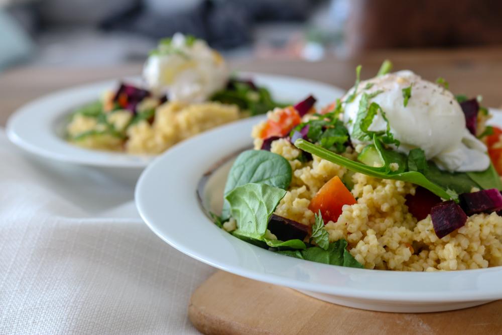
Q: Quick one: depth of the poached egg at (420,120)?
A: 478 mm
Q: I'd like the distance from the camera to the diced beetroot at (447,218).
A: 435 mm
Q: What's the distance from my viewpoint to the green herb garnish at (320,232)?
A: 439 mm
Q: Guess how far the diced tomato at (332,200) is from the lens.
A: 455 mm
Q: I'm trying to tell which is farther from the camera, the spot at pixel (375,196) or the white ceramic plate at (57,108).
A: the white ceramic plate at (57,108)
Q: Find the depth of the spot at pixel (254,201).
A: 454 mm
Q: camera distance: the spot at pixel (125,262) less than the spot at pixel (208,115)?
A: yes
Q: How much distance lies between the green herb garnish at (320,232) and the white ceramic plate at (57,108), point to point?
A: 386 mm
